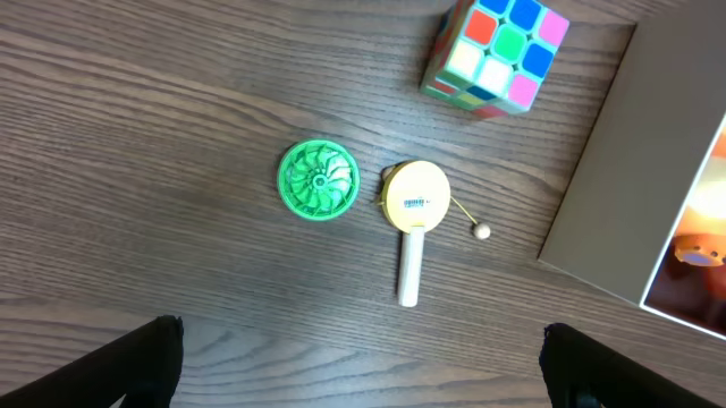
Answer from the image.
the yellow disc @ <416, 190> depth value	24.9 centimetres
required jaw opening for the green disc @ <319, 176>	5.0 centimetres
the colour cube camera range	20.2 centimetres
